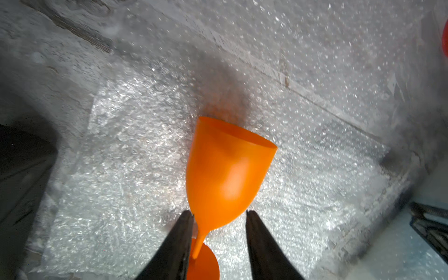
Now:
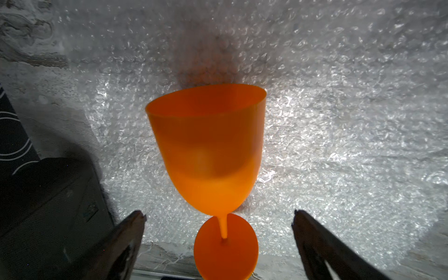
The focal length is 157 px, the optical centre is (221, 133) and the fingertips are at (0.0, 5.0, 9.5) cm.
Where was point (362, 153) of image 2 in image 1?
[296, 200]
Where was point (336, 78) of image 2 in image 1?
[295, 148]
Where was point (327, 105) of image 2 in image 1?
[287, 162]
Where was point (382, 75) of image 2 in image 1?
[313, 155]
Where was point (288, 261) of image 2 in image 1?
out of view
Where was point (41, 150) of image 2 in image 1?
out of view
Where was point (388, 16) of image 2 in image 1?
[321, 127]
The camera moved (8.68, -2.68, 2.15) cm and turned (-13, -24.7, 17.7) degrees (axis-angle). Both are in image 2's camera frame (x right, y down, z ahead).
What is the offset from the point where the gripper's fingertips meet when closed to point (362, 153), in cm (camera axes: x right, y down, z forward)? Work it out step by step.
In image 1: (296, 200)
Lens distortion: small
Corrected for the turn = (296, 200) rotated by (13, 24.7, -17.7) degrees = (419, 133)
Parallax in x = 419 - 362 = 57 px
Pixels from centre = 419 - 221 = 198 px
Depth = (focal length × move right - pixels from centre × move ahead) / parallax = (157 × 8.68 - 198 × 2.15) / 57 = (1362.76 - 425.7) / 57 = 937.06 / 57 = 16.4 cm
Right of the camera ≈ 14.8 cm
Down from the camera ≈ 1.9 cm
Offset = (right, down, depth) - fingertips = (14.8, 1.9, 16.4) - (0.0, 5.0, 9.5) = (14.8, -3.1, 6.9) cm
Between the fingers? no
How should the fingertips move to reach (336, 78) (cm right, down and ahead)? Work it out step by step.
In image 1: (295, 148)
Lens distortion: small
Corrected for the turn = (295, 148) rotated by (13, 24.7, -17.7) degrees = (406, 63)
Parallax in x = 406 - 336 = 70 px
Pixels from centre = 406 - 221 = 185 px
Depth = (focal length × move right - pixels from centre × move ahead) / parallax = (157 × 8.68 - 185 × 2.15) / 70 = (1362.76 - 397.75) / 70 = 965.01 / 70 = 13.8 cm
Right of the camera ≈ 10.2 cm
Down from the camera ≈ -4.5 cm
Offset = (right, down, depth) - fingertips = (10.2, -4.5, 13.8) - (0.0, 5.0, 9.5) = (10.2, -9.5, 4.3) cm
Between the fingers? no
